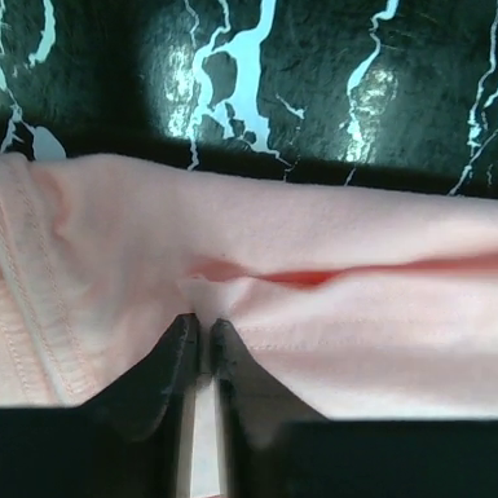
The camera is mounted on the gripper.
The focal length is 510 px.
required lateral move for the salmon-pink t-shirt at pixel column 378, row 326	Right.
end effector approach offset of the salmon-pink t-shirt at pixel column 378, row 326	0.6 in.
